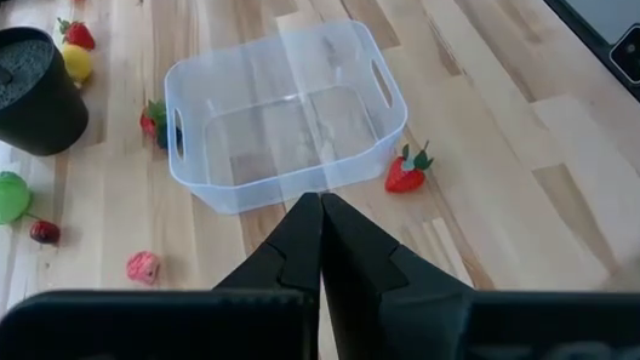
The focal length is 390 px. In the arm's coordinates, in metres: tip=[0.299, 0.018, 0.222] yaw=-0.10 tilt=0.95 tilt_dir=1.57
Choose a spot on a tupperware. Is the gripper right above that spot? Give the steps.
Tupperware: pixel (285, 124)
Spot straight below the gripper: (349, 338)
Gap right in the picture ≈ -0.050 m
Gap up in the picture ≈ 0.204 m
Picture right, in the arm's axes = (cos(yaw), sin(yaw)) = (cos(-0.10), sin(-0.10)) = (0.995, -0.100)
Picture up, in the arm's axes = (-sin(yaw), cos(yaw)) = (0.100, 0.995)
Move = gap right × picture right + gap up × picture up = -0.050 × (0.995, -0.100) + 0.204 × (0.100, 0.995) = (-0.029, 0.208) m
New position = tip + move = (0.299, 0.018) + (-0.029, 0.208) = (0.270, 0.226) m
Distance to move = √((-0.029)² + 0.208²) = 0.210 m
Lined up (within 0.02 m)? 0.210 ≥ 0.02, so no
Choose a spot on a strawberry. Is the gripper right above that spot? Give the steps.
Strawberry: pixel (407, 171)
Spot straight below the gripper: (349, 338)
Gap right in the picture ≈ 0.063 m
Gap up in the picture ≈ 0.131 m
Picture right, in the arm's axes = (cos(yaw), sin(yaw)) = (cos(-0.10), sin(-0.10)) = (0.995, -0.100)
Picture up, in the arm's axes = (-sin(yaw), cos(yaw)) = (0.100, 0.995)
Move = gap right × picture right + gap up × picture up = 0.063 × (0.995, -0.100) + 0.131 × (0.100, 0.995) = (0.076, 0.124) m
New position = tip + move = (0.299, 0.018) + (0.076, 0.124) = (0.375, 0.142) m
Distance to move = √(0.076² + 0.124²) = 0.145 m
Lined up (within 0.02 m)? 0.145 ≥ 0.02, so no
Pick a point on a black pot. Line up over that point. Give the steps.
Black pot: pixel (3, 87)
Spot straight below the gripper: (349, 338)
Gap right in the picture ≈ -0.311 m
Gap up in the picture ≈ 0.211 m
Picture right, in the arm's axes = (cos(yaw), sin(yaw)) = (cos(-0.10), sin(-0.10)) = (0.995, -0.100)
Picture up, in the arm's axes = (-sin(yaw), cos(yaw)) = (0.100, 0.995)
Move = gap right × picture right + gap up × picture up = -0.311 × (0.995, -0.100) + 0.211 × (0.100, 0.995) = (-0.288, 0.241) m
New position = tip + move = (0.299, 0.018) + (-0.288, 0.241) = (0.011, 0.259) m
Distance to move = √((-0.288)² + 0.241²) = 0.376 m
Lined up before moving (within 0.02 m)? 0.376 ≥ 0.02, so no
